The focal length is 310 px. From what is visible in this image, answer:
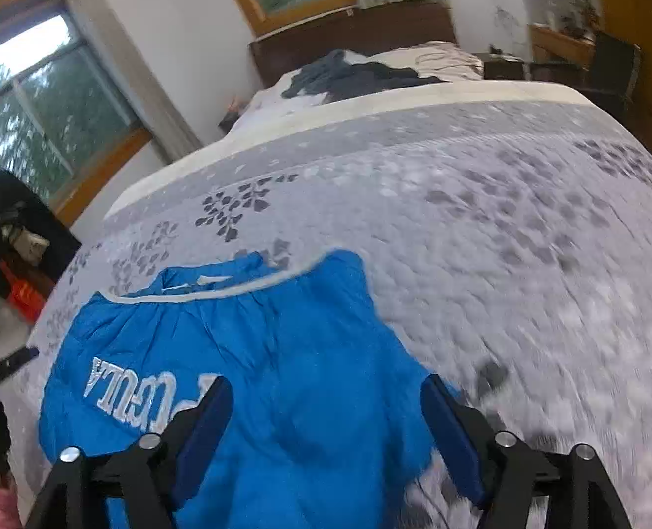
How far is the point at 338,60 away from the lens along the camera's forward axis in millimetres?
1977

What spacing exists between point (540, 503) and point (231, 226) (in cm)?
46.4

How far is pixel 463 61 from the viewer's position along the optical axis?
1.65 metres

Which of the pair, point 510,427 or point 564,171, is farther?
point 564,171

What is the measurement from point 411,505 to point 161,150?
2482mm

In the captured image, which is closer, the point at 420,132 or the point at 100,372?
the point at 100,372

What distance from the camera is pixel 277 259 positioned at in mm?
339

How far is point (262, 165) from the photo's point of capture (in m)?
0.53

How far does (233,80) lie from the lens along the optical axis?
8.391 ft

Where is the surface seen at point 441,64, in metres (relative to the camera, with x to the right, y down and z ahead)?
(0.770, -1.400, 1.646)

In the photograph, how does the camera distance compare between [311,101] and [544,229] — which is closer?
[544,229]

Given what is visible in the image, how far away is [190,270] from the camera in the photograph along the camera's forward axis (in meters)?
0.36

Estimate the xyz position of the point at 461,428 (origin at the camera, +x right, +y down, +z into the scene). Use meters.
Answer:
(0.041, 0.048, 0.075)

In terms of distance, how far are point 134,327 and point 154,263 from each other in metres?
0.20

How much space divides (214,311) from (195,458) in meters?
0.20

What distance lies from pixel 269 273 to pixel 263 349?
0.10m

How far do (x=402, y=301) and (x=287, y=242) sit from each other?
16.2 centimetres

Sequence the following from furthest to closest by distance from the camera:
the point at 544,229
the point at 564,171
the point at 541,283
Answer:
1. the point at 564,171
2. the point at 544,229
3. the point at 541,283

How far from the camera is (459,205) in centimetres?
29.4

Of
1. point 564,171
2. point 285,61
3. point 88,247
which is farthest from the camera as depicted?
point 285,61

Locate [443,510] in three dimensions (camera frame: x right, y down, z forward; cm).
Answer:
(7.4, 15.0, 13.1)

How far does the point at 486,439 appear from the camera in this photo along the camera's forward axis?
68 mm

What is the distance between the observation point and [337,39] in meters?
2.09
